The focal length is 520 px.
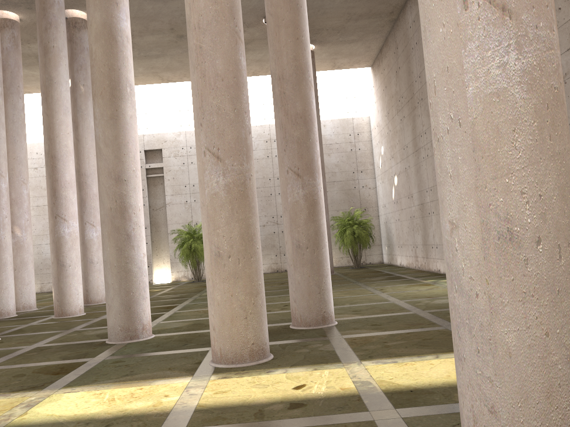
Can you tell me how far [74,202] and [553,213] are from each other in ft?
47.2

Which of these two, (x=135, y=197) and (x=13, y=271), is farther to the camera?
(x=13, y=271)

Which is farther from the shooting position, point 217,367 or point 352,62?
point 352,62

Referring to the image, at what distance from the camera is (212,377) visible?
6.29 metres

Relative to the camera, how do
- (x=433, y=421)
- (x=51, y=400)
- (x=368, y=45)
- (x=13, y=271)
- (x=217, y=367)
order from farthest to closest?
1. (x=368, y=45)
2. (x=13, y=271)
3. (x=217, y=367)
4. (x=51, y=400)
5. (x=433, y=421)

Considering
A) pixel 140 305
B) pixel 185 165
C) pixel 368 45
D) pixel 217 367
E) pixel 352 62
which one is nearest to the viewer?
pixel 217 367

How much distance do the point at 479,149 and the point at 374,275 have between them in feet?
58.3

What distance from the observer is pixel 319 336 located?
332 inches

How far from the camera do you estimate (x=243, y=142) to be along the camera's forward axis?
278 inches

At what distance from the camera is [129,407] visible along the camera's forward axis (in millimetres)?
5342

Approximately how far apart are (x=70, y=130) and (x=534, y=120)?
48.2 ft

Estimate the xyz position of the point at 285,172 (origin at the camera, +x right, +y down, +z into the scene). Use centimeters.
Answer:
(2, -76, 951)

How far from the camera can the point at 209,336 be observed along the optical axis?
9.38m

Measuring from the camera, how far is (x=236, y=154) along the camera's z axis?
6.98 metres

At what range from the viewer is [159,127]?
28777 mm

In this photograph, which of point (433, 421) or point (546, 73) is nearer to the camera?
point (546, 73)

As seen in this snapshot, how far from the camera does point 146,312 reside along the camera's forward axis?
9.70 metres

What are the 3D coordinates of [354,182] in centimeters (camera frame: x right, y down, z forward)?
(385, -170, 2879)

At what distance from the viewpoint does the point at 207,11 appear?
23.1ft

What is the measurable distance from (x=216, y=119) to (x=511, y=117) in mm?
4660

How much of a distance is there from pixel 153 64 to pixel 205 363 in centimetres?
2025

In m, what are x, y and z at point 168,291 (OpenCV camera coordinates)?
(-4.85, 3.24, 21.67)

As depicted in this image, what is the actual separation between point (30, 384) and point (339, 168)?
23.4 meters
